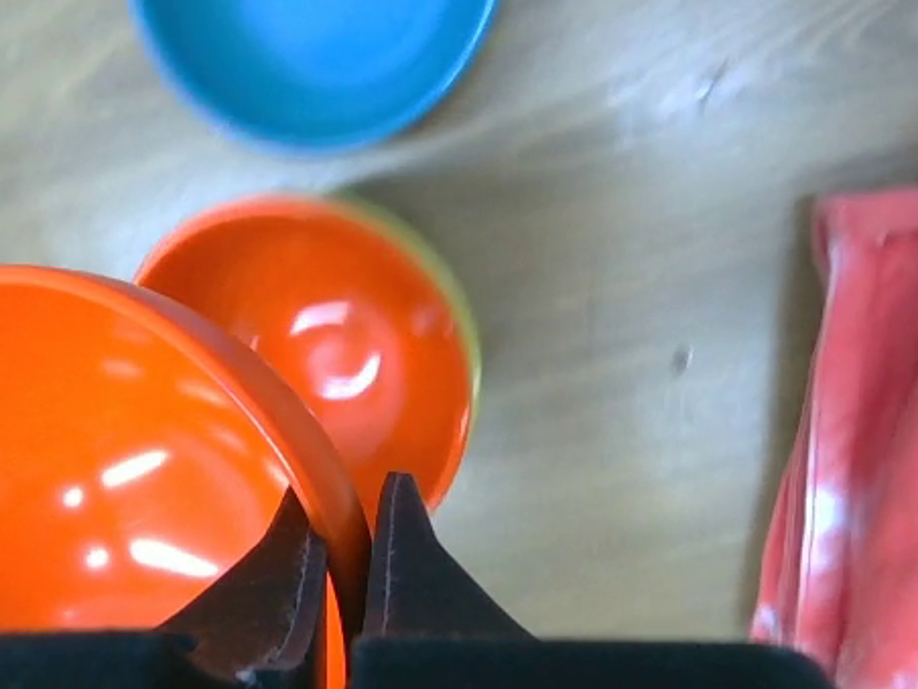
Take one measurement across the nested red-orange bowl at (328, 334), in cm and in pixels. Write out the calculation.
Actual size ≈ 9.3 cm
Opposite edges: (225, 205), (463, 451)
Apparent size = √((463 − 225)² + (451 − 205)²) = 342 px
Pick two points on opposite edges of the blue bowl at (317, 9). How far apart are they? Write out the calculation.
Actual size ≈ 10.9 cm
Opposite edges: (137, 24), (490, 24)
Apparent size = 490 − 137 = 353 px
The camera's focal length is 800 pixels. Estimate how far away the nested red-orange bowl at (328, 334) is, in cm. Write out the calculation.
Distance from the camera = focal length × actual size ÷ apparent size = 800 × 9.3 ÷ 342 = 21.8 cm
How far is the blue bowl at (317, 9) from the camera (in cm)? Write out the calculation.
Distance from the camera = focal length × actual size ÷ apparent size = 800 × 10.9 ÷ 353 = 24.7 cm
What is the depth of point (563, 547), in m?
0.314
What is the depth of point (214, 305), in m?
0.219
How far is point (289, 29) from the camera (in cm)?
27.3
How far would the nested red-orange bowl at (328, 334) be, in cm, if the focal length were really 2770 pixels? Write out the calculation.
Distance from the camera = focal length × actual size ÷ apparent size = 2770 × 9.3 ÷ 342 = 75.3 cm
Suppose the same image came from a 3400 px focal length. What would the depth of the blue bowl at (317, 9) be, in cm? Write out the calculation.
Distance from the camera = focal length × actual size ÷ apparent size = 3400 × 10.9 ÷ 353 = 105.0 cm
